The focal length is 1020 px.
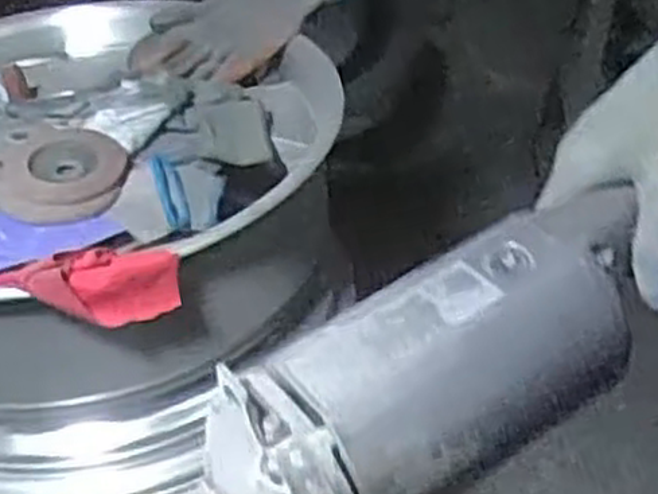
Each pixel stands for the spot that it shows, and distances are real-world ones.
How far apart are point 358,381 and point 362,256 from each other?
1641mm

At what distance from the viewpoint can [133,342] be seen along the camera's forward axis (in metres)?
0.754

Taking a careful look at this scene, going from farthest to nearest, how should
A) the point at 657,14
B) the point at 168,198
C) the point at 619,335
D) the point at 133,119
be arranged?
1. the point at 657,14
2. the point at 133,119
3. the point at 168,198
4. the point at 619,335

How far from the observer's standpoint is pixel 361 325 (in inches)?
18.56

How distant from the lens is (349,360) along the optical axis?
453mm

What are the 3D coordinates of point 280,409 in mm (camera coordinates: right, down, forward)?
(-21, 69, 435)

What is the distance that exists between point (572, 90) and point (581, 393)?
1732mm

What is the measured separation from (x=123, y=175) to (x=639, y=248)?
1.384 ft

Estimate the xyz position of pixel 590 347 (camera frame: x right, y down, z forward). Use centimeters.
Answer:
(12.2, 4.7, 48.8)

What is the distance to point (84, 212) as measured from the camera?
0.757 meters

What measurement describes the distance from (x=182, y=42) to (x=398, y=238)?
1.258 meters

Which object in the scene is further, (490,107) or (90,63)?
(490,107)

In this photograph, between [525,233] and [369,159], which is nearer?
[525,233]

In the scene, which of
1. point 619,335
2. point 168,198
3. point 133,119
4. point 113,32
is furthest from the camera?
point 113,32

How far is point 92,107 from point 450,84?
1.255m

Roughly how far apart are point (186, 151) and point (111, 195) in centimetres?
9.8

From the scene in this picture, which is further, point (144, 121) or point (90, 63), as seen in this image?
point (90, 63)

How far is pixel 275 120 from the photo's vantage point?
2.931ft

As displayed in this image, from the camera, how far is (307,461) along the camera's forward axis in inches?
16.72

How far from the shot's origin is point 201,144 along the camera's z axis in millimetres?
851

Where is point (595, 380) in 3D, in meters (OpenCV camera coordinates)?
(0.127, 0.063, 0.496)

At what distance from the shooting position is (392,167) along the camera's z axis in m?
2.019

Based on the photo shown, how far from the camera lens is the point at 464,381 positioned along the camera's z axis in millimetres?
459
